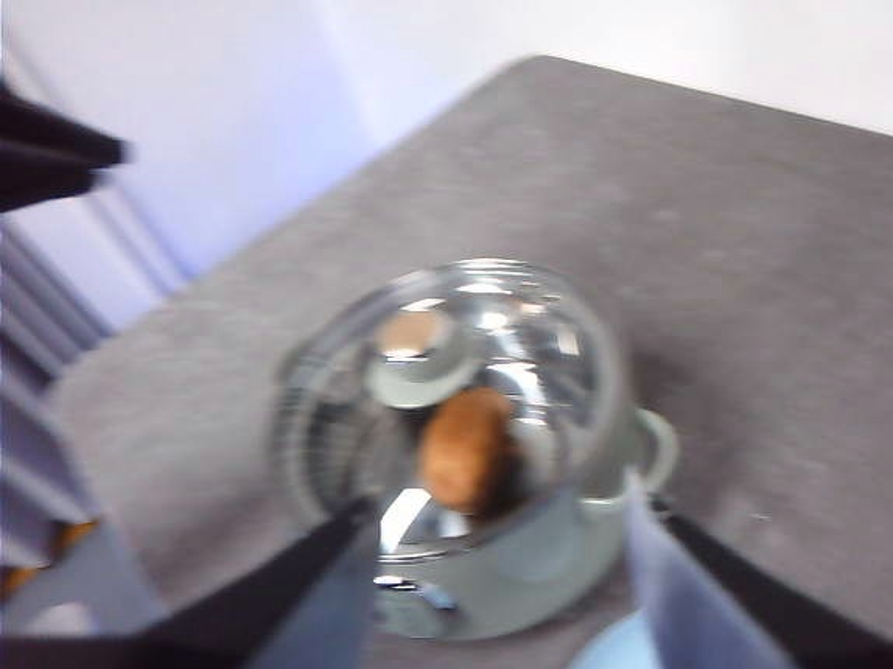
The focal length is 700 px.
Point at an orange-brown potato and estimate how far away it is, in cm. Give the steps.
Location: (464, 450)
Edge pixels: (449, 508), (481, 387)
Size in the image = √((481 − 449)² + (508 − 387)²) = 125 px
Actual size ≈ 8.6 cm
Depth = focal length × actual size ÷ size in the image = 700 × 8.6 ÷ 125 = 48.2 cm
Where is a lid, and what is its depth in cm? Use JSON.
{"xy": [503, 325], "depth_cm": 52.1}
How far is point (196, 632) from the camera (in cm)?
7.8
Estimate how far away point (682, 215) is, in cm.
70.5
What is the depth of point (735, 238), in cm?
66.4
